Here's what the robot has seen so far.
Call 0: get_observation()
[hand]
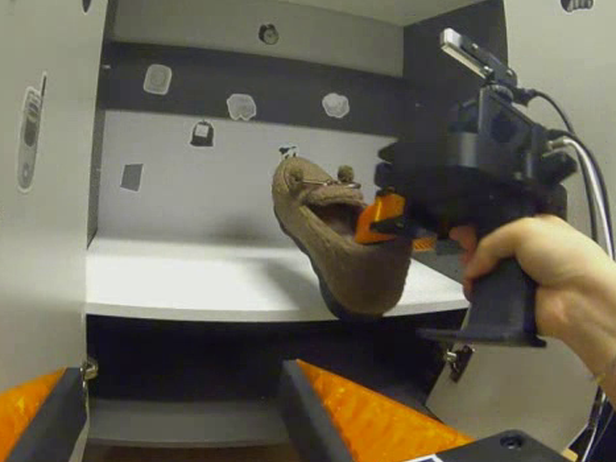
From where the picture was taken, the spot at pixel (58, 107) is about 0.189 metres away.
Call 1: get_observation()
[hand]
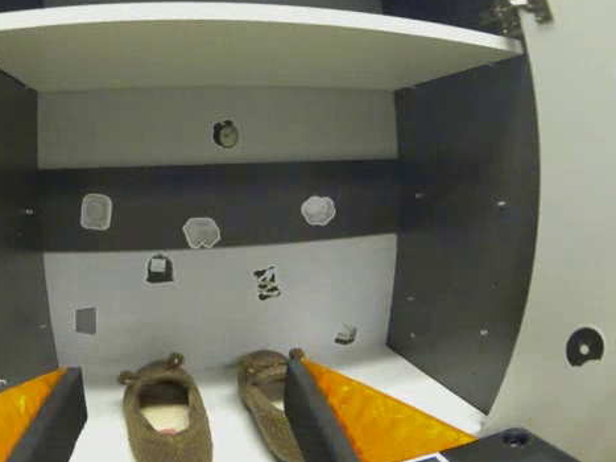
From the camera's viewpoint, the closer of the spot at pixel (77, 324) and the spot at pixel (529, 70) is the spot at pixel (529, 70).
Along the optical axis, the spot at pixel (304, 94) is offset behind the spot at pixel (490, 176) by 0.102 metres.
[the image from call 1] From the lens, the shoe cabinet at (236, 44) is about 0.353 metres away.
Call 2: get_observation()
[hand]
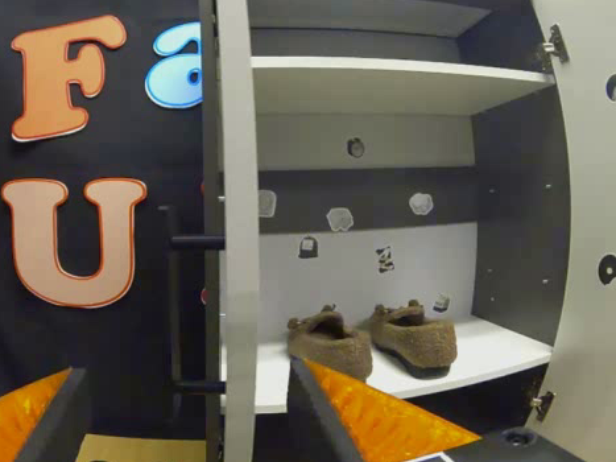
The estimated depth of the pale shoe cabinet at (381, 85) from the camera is 0.588 metres.
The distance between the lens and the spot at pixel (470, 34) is 0.694 metres.
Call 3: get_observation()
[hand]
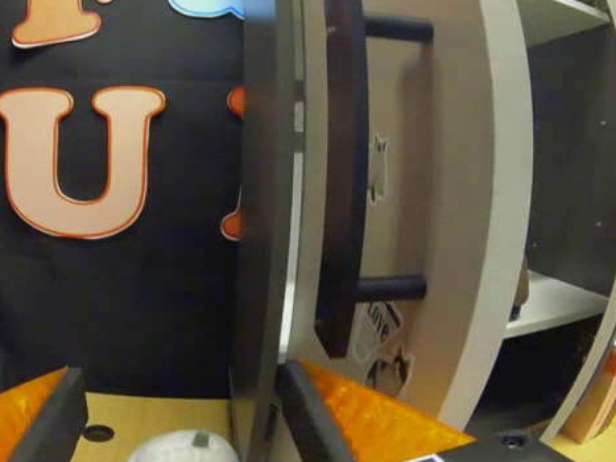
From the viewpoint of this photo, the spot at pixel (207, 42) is 0.594 metres away.
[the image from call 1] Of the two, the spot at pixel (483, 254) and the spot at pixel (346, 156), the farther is the spot at pixel (346, 156).
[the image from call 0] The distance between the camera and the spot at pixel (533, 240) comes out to 0.202 metres.
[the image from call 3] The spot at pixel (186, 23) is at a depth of 0.576 metres.
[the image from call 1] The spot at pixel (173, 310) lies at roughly 0.555 metres from the camera.
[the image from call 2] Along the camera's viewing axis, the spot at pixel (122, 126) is 0.685 metres out.
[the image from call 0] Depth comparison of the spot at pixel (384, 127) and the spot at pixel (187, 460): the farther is the spot at pixel (384, 127).
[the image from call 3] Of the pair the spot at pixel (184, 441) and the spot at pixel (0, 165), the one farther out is the spot at pixel (0, 165).
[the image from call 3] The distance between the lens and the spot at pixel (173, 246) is 0.657 metres.
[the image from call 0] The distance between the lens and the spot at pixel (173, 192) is 0.596 metres.
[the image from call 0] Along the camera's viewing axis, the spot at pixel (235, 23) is 0.549 metres out.
